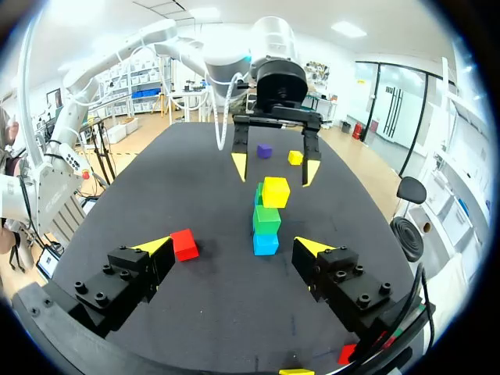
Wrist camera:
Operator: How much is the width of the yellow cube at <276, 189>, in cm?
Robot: 3.4
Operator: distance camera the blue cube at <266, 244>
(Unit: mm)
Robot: 208
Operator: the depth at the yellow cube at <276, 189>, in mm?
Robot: 205
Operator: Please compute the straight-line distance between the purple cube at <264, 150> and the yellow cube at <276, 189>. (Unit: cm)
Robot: 25.4
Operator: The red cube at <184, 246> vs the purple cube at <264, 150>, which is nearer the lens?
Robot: red cube
